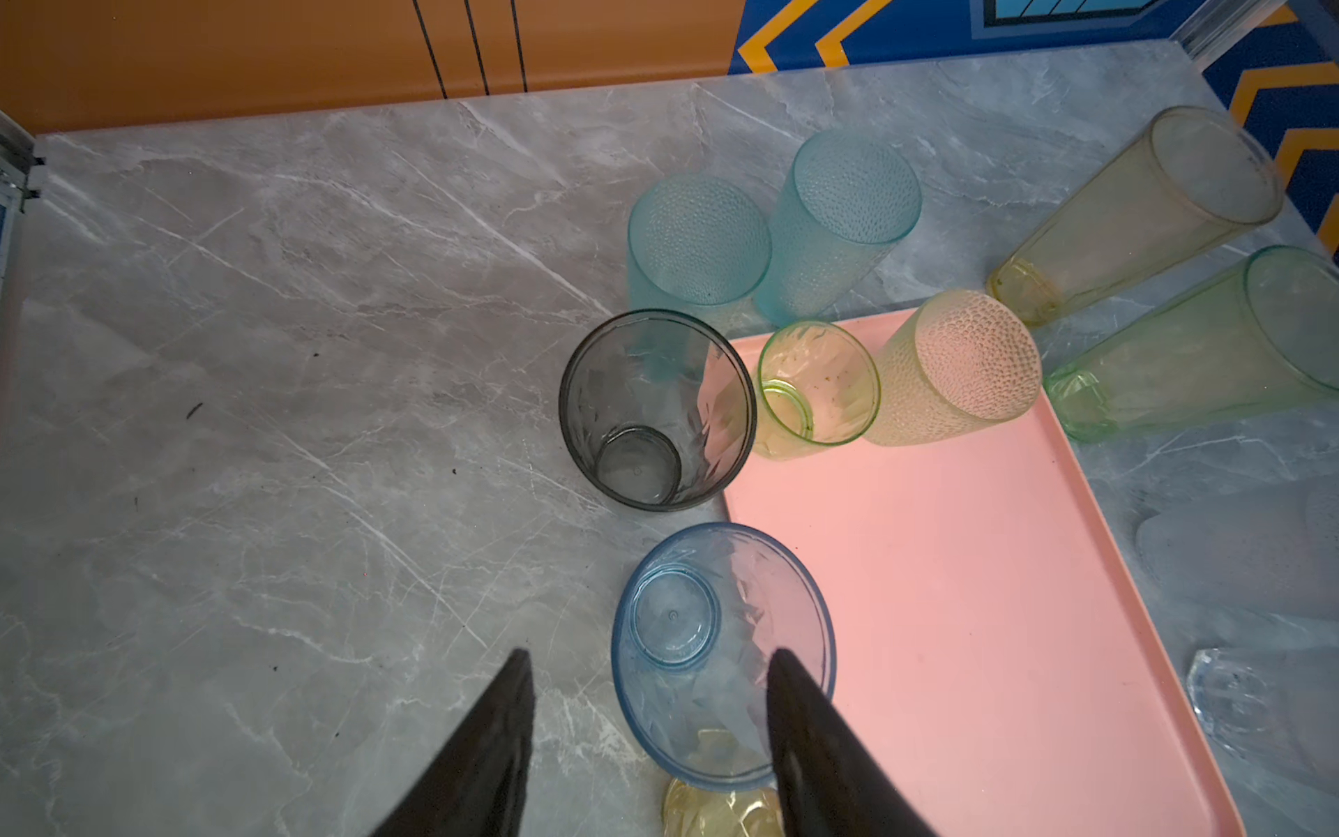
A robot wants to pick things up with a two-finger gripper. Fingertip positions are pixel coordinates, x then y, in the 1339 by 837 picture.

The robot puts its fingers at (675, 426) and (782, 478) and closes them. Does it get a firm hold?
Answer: Yes

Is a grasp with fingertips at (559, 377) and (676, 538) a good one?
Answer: No

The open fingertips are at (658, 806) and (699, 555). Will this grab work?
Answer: No

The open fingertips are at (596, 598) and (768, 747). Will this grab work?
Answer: Yes

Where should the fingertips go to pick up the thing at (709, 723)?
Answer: [[590, 607], [774, 734]]

